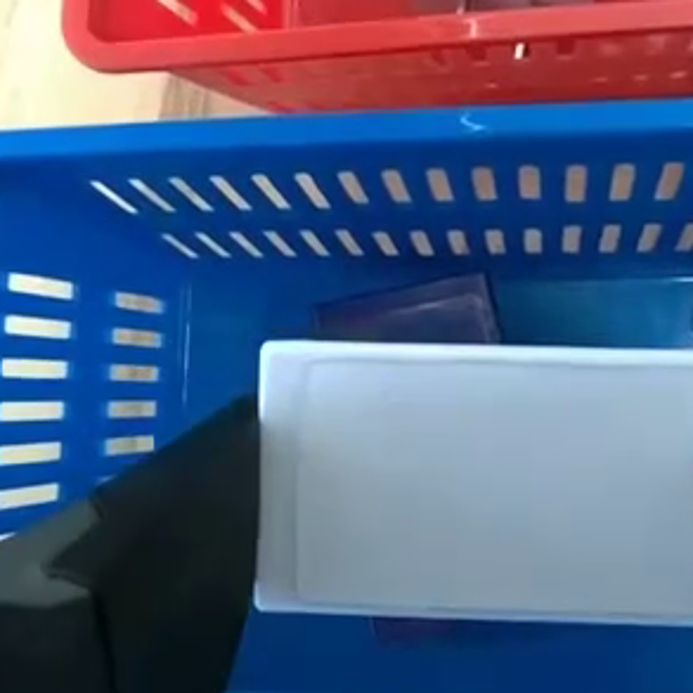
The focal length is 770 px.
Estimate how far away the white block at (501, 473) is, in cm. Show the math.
True size ≈ 3.3 cm
Endpoints: (498, 620), (505, 345)
Size in pixels = √((505 − 498)² + (620 − 345)²) = 275 px
Depth = focal length × true size / size in pixels = 770 × 3.3 / 275 = 9.2 cm
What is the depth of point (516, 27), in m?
0.104
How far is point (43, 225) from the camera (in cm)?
12.7
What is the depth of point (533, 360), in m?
0.094
